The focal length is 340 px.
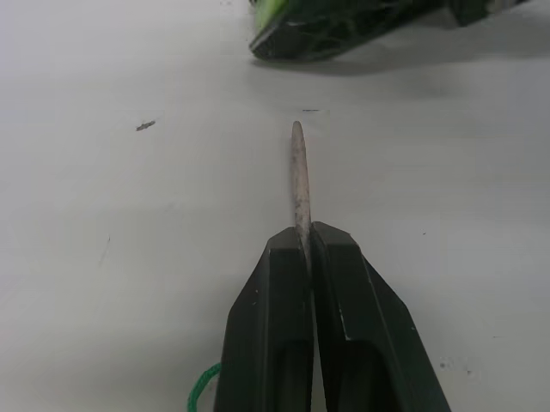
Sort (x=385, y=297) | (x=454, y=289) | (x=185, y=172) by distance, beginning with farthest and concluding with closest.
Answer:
(x=185, y=172)
(x=454, y=289)
(x=385, y=297)

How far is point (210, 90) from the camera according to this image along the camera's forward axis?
0.434 feet

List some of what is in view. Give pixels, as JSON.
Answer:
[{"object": "lace", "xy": [203, 383]}]

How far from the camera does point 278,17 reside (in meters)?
0.113

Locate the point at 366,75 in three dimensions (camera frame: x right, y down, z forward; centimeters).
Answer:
(3.5, -4.9, 12.8)

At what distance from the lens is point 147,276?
10.2 cm

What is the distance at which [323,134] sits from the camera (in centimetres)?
11.8

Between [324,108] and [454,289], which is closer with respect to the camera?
[454,289]

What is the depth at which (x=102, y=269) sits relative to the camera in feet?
0.343

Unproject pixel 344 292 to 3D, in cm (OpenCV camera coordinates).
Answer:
(1.3, 1.7, 6.5)

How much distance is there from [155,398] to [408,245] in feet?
0.266

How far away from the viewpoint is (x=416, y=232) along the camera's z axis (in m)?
0.100

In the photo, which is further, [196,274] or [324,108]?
[324,108]

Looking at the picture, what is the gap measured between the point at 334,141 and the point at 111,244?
0.081 metres

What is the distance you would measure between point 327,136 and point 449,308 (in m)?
0.065

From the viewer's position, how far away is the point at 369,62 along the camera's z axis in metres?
0.131

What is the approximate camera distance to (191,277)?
0.329 ft
